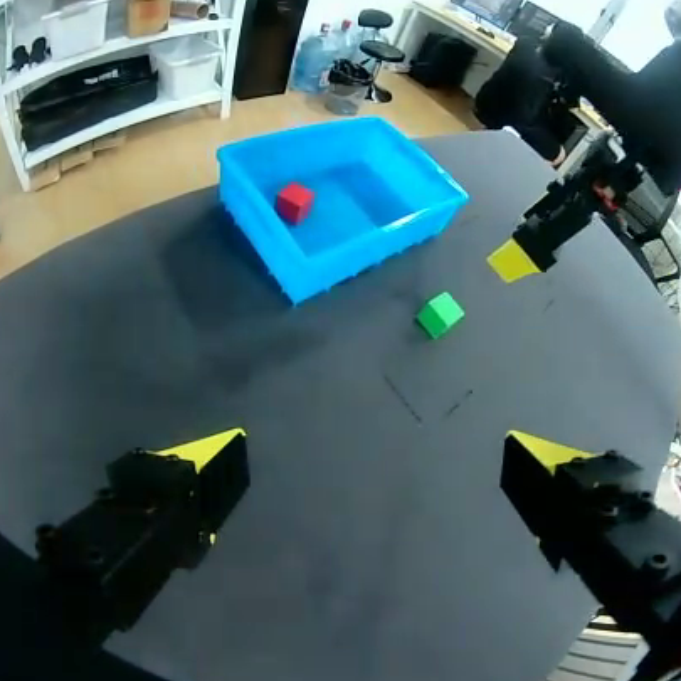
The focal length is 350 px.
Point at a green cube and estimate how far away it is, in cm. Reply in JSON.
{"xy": [439, 315], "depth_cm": 33.1}
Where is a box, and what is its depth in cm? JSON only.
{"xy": [342, 207], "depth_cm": 39.9}
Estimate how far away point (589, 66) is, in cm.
12.3
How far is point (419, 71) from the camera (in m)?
2.373
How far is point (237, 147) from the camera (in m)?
0.301
